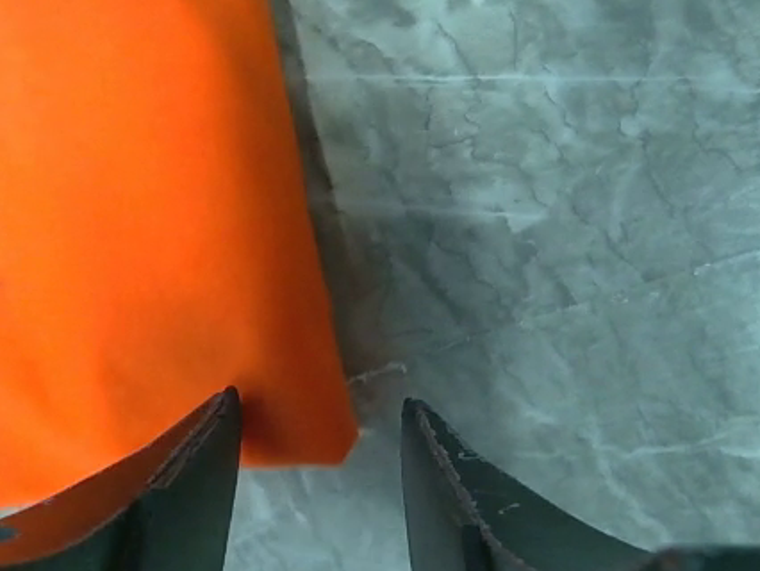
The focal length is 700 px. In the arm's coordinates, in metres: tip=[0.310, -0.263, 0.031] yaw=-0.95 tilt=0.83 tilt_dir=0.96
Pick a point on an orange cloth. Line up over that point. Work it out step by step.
Orange cloth: at (47, 239)
Spot straight below the gripper: (333, 408)
Gap right in the picture ≈ -0.074 m
Gap up in the picture ≈ 0.037 m
Picture right, in the arm's axes = (cos(yaw), sin(yaw)) = (cos(-0.95), sin(-0.95)) = (0.582, -0.813)
Picture up, in the arm's axes = (-sin(yaw), cos(yaw)) = (0.813, 0.582)
Move = gap right · picture right + gap up · picture up = -0.074 · (0.582, -0.813) + 0.037 · (0.813, 0.582) = (-0.013, 0.082) m
New position = tip + move = (0.310, -0.263) + (-0.013, 0.082) = (0.297, -0.181) m
Length of the move = √((-0.013)² + 0.082²) = 0.083 m
Already lined up (within 0.02 m)? 0.083 ≥ 0.02, so no
